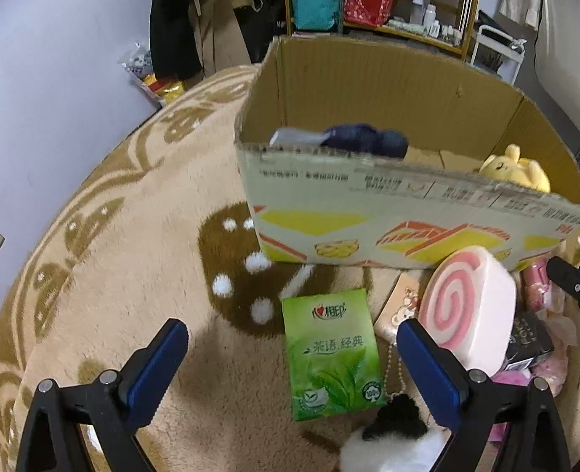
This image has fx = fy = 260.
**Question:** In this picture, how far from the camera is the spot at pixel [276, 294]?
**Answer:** I'd estimate 17.9 cm.

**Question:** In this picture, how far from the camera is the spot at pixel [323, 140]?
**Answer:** I'd estimate 9.5 cm.

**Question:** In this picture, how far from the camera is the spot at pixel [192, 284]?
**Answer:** I'd estimate 18.0 cm.

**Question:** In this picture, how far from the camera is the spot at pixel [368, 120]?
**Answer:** I'd estimate 22.3 cm.

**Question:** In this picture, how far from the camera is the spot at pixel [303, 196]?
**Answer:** I'd estimate 11.4 cm.

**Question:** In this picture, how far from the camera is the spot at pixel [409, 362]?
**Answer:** I'd estimate 8.8 cm.

